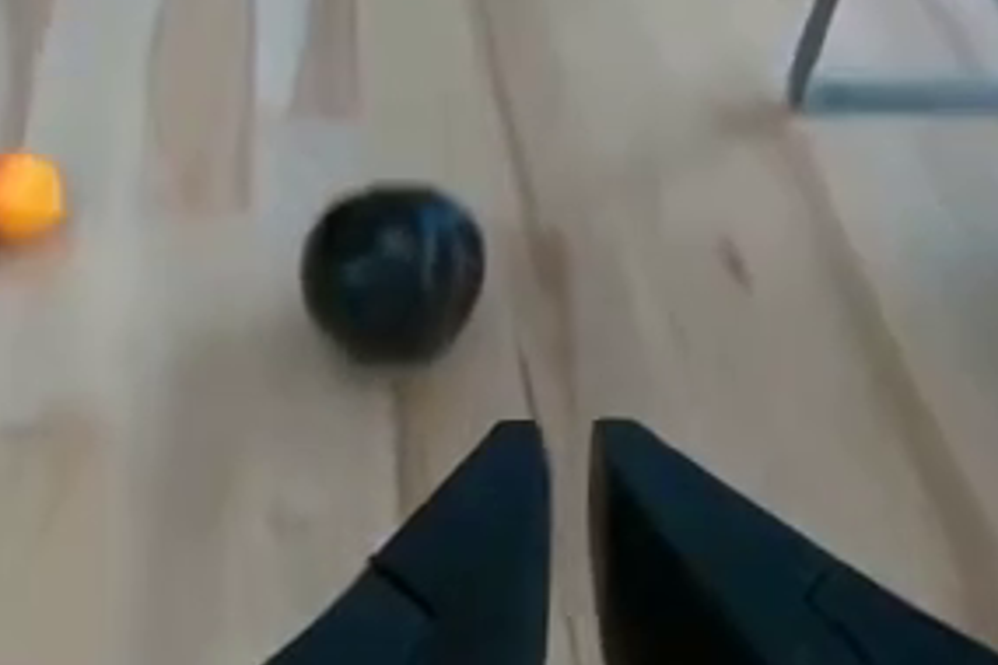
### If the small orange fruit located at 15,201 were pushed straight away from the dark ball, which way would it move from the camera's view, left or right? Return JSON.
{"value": "left"}

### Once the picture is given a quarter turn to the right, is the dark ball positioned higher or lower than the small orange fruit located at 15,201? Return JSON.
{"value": "lower"}

